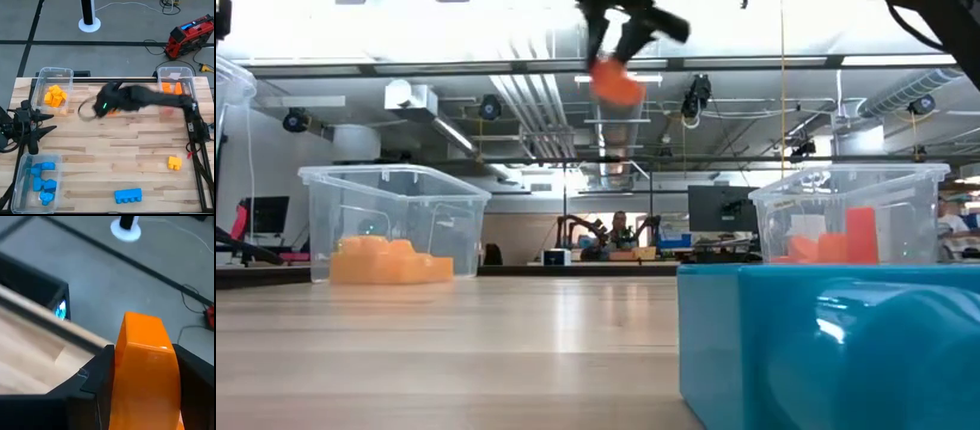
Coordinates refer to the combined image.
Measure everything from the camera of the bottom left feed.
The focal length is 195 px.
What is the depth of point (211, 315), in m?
1.494
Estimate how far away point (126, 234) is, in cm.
182.7
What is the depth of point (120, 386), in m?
0.086
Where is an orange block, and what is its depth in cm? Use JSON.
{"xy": [145, 365], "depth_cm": 8.5}
